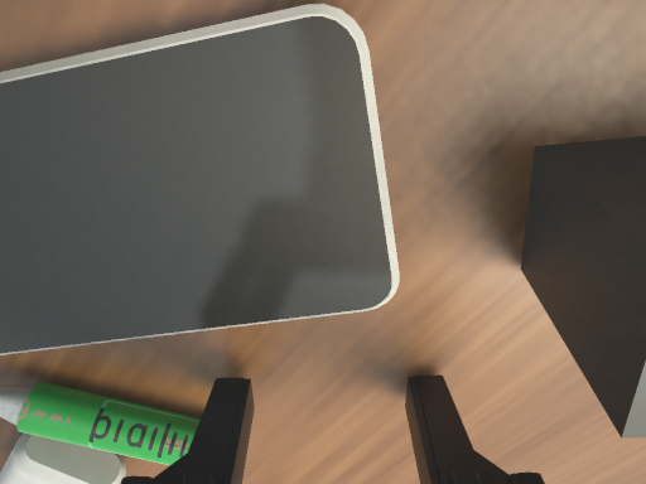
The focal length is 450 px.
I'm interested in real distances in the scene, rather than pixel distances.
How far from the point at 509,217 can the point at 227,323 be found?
7.8cm

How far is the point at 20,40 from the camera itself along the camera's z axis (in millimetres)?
98

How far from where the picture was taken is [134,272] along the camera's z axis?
4.58 inches

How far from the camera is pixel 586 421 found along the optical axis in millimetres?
146

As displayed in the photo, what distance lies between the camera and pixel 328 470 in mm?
166

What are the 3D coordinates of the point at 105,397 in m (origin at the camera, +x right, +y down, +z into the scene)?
(-0.071, 0.051, 0.148)

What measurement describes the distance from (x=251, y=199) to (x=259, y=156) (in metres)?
0.011

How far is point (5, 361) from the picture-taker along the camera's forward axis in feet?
0.482

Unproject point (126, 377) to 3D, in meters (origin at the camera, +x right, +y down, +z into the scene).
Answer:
(-0.064, 0.044, 0.148)

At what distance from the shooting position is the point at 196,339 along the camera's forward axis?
138 millimetres

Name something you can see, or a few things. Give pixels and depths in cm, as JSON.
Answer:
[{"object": "phone", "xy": [193, 184], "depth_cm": 10.3}, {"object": "marker", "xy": [97, 421], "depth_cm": 14.0}]

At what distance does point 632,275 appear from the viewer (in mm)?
68

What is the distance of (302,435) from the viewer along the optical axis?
0.515ft
